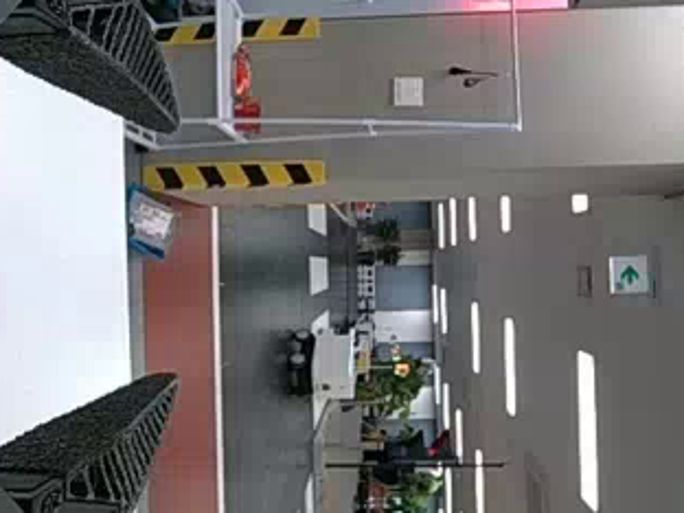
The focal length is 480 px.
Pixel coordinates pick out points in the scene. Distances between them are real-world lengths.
- Tell me how far it is between pixel (516, 386) and pixel (538, 55).
- 16.2 ft
- Tell me how far it is between pixel (60, 204) and pixel (538, 229).
- 16.8 ft
- Tell me how far it is between pixel (154, 301) and pixel (308, 408).
- 14.5 ft
- Where along the depth axis is pixel (209, 64), counting from the camera?
- 6.8 ft
- How far into the scene is pixel (516, 386), counting from the camera?
- 19.5 ft
- From where this photo was taken, how far away is pixel (308, 408)?
- 20.4 ft
- Can you tell how far pixel (538, 55) is from the camera?
- 6.4 ft
